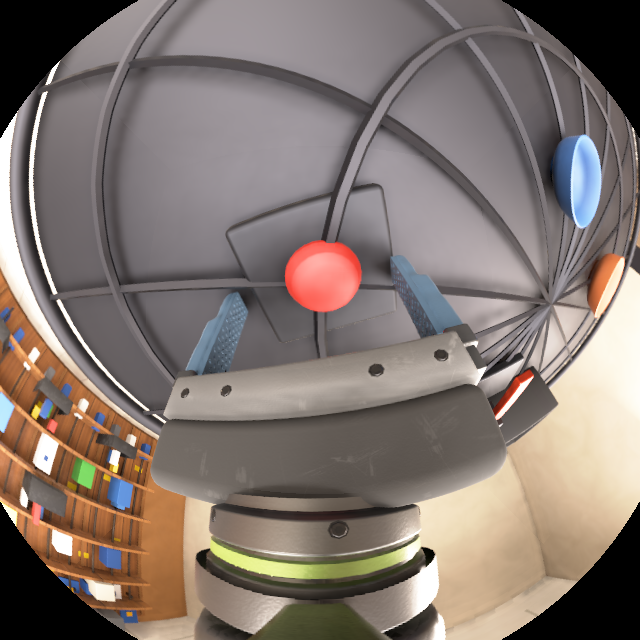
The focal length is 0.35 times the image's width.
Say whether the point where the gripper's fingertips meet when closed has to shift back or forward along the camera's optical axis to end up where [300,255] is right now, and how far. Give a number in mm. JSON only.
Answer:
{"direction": "back", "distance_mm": 27}

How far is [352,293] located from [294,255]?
0.043m

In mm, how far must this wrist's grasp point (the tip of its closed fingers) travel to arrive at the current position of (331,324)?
35

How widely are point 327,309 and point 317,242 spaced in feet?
0.142

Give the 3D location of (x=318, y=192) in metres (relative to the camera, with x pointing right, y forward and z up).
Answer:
(-0.001, 0.121, 0.078)

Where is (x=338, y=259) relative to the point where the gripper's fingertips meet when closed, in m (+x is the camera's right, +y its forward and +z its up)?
(0.015, -0.030, 0.010)

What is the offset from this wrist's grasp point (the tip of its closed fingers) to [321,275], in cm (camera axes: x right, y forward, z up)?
(0.5, -2.6, 0.1)

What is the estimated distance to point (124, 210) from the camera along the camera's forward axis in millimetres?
101

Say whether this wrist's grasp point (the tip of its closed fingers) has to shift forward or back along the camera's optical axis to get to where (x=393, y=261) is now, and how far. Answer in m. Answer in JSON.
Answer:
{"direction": "back", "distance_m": 0.020}

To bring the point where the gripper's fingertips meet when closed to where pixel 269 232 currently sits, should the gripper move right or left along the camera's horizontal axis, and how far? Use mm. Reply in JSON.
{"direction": "left", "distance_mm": 25}

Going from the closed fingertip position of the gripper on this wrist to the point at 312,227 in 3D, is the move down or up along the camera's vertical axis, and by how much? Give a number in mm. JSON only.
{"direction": "up", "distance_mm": 30}

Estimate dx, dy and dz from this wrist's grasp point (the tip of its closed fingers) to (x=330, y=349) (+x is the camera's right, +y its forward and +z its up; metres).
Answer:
(0.014, 0.055, -0.052)

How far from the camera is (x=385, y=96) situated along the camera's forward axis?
0.231 ft

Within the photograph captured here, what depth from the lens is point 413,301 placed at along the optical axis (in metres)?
0.106

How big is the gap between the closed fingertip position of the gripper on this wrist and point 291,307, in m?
0.022

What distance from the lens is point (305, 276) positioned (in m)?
0.125

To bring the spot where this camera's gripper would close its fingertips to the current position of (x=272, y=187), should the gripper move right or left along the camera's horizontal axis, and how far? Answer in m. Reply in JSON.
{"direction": "left", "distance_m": 0.024}

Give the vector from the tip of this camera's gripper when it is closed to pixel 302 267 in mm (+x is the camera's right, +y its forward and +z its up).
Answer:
(-6, -28, 6)

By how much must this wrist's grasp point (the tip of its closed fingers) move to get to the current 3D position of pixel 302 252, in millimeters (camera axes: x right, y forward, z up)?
(-6, -27, 15)

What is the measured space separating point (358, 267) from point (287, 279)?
0.147 feet
